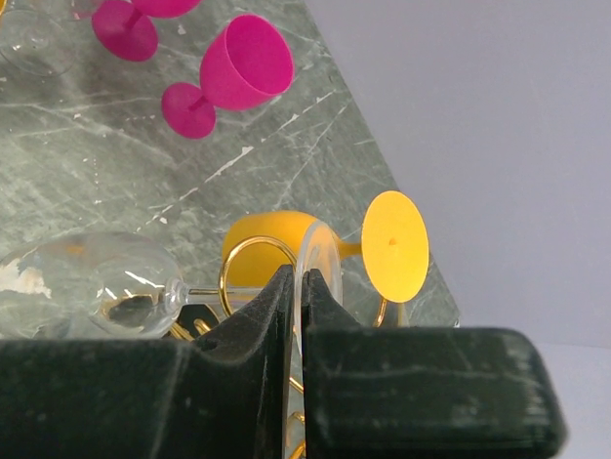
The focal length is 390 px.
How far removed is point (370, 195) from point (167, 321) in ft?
1.92

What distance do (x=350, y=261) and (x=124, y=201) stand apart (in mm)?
384

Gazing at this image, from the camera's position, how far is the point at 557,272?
68.9 centimetres

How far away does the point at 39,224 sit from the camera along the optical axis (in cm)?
38.6

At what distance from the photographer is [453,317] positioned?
89.4 cm

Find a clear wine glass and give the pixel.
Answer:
(99, 289)

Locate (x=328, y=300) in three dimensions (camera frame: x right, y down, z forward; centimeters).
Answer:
(0.6, 2.0, 10.6)

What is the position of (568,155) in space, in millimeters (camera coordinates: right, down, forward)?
(401, -112, 568)

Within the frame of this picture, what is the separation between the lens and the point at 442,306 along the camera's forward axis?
0.87 meters

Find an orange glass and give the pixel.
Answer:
(394, 246)

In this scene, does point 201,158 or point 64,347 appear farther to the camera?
point 201,158

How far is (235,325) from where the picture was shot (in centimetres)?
8.9

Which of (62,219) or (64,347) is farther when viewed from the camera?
(62,219)

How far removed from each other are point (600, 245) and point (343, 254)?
1.835ft

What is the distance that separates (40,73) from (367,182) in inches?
20.58

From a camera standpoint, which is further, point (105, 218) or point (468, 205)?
point (468, 205)

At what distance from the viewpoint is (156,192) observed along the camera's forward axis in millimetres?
467

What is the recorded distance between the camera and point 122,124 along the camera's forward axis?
0.45 meters

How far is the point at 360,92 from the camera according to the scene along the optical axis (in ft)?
2.38
